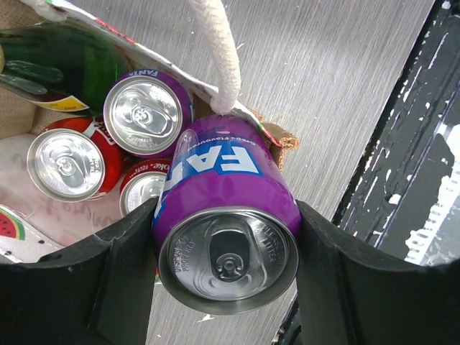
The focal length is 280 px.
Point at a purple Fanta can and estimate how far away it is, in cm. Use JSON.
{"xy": [226, 215], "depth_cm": 10.1}
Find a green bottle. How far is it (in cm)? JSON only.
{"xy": [65, 68], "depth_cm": 18.2}
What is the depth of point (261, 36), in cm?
29.2
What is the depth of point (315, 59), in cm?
30.1
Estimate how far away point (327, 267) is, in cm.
8.7
